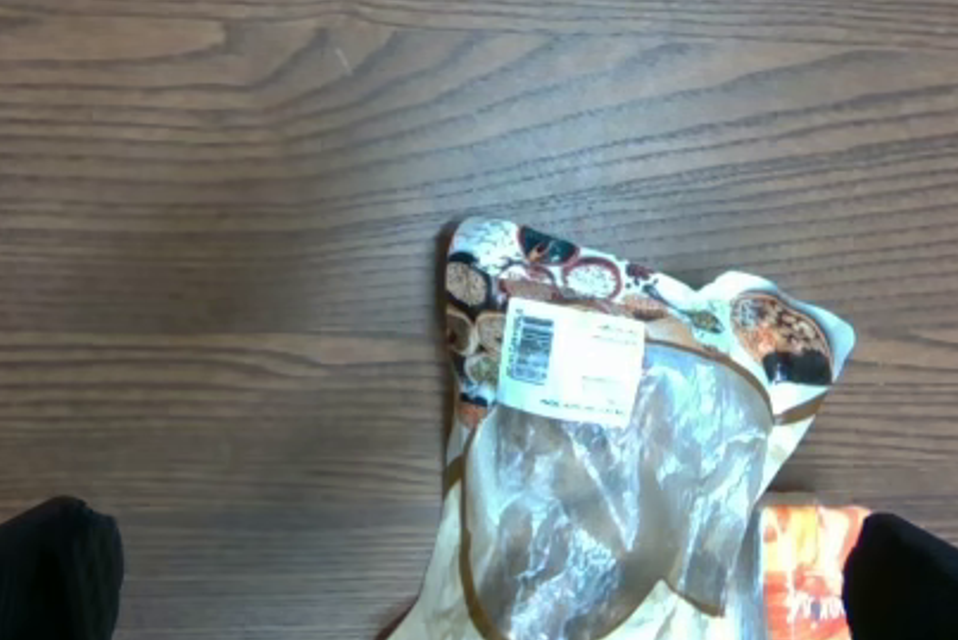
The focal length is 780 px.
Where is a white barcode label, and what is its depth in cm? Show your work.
Pixel: (571, 355)
Endpoints: (501, 351), (639, 377)
Apparent size = √((639 - 501)² + (377 - 351)²) = 140 px
Actual size ≈ 4.9 cm
Depth = focal length × actual size / apparent size = 780 × 4.9 / 140 = 27.3 cm
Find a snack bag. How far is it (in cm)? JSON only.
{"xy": [640, 381], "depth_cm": 27.1}
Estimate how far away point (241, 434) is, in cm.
30.7
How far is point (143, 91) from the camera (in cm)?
29.7
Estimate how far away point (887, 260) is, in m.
0.33
